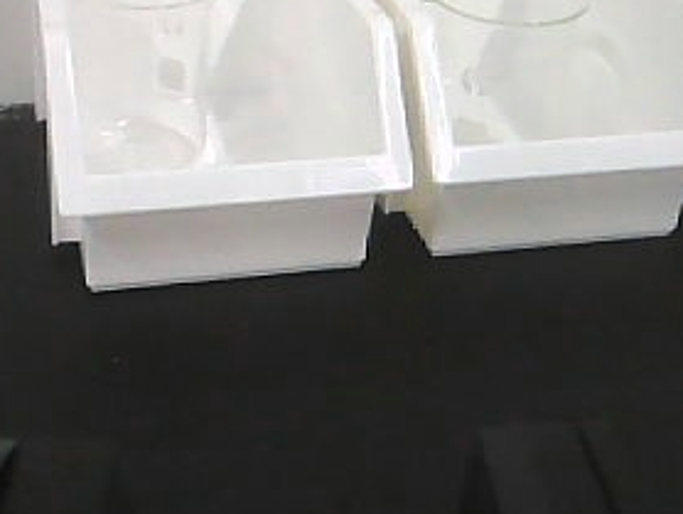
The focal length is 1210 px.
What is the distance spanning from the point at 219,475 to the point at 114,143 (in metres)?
0.20

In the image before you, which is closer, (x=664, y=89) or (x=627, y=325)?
(x=627, y=325)

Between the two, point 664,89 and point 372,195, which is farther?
point 664,89

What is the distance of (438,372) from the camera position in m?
0.51

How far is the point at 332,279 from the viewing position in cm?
56.3

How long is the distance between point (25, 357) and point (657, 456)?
0.831 ft

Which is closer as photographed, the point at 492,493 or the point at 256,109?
the point at 492,493

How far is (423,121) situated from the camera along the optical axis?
0.54 metres

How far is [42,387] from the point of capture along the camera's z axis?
1.574ft

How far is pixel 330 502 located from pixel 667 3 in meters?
0.32

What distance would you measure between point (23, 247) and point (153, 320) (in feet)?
0.29

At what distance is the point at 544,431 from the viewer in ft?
0.36

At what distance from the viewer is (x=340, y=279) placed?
563 millimetres

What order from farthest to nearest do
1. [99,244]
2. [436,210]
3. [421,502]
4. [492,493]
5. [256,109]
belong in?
[256,109] > [436,210] > [99,244] > [421,502] > [492,493]

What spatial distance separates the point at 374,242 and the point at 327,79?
3.25 inches

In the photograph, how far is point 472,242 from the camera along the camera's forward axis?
0.59 metres

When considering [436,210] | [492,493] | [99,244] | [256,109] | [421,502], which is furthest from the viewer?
[256,109]

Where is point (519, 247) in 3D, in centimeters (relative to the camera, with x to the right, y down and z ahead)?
(8.7, -0.5, 59.7)

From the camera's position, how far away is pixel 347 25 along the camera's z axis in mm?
566

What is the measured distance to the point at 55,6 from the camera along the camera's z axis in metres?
0.54

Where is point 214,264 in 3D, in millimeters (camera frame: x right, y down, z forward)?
(-58, 3, 548)

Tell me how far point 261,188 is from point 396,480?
0.459 ft

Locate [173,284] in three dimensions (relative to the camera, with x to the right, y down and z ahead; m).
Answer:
(-0.077, 0.012, 0.550)
